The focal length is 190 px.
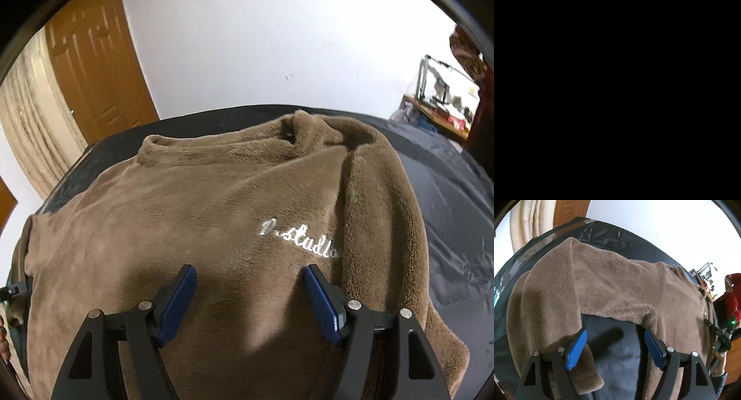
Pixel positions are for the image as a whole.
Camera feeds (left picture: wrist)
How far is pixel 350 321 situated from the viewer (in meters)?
0.061

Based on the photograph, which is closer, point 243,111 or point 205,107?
point 243,111

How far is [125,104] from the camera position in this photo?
1.142 meters

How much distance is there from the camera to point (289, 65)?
3.272 ft

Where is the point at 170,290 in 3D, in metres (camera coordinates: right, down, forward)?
(-0.038, 0.037, 0.082)

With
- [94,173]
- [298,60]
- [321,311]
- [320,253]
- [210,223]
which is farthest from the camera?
[298,60]

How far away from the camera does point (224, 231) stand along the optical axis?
132mm

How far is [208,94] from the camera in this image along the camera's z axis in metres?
1.292

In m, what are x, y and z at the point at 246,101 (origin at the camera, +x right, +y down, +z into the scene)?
(-0.014, -0.874, 1.302)

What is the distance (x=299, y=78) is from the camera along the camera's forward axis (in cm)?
105.7

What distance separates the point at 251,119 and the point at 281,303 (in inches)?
12.85

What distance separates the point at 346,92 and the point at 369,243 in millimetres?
1461

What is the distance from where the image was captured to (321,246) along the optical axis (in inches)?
4.44

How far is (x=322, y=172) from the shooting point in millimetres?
142

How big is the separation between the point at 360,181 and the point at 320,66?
4.463 ft

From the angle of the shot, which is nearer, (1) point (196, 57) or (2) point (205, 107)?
(1) point (196, 57)

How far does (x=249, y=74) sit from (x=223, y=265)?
1.450m
